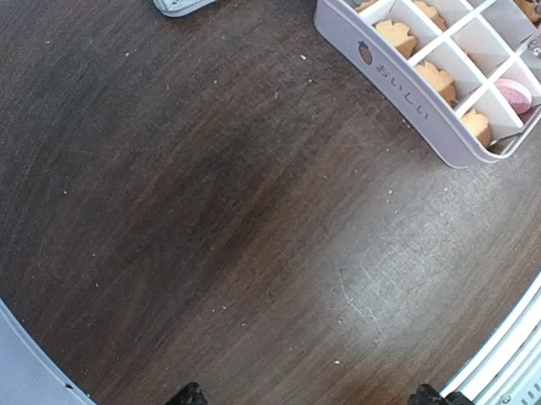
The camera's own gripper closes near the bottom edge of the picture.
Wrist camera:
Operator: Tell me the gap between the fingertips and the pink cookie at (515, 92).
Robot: approximately 0.250 m
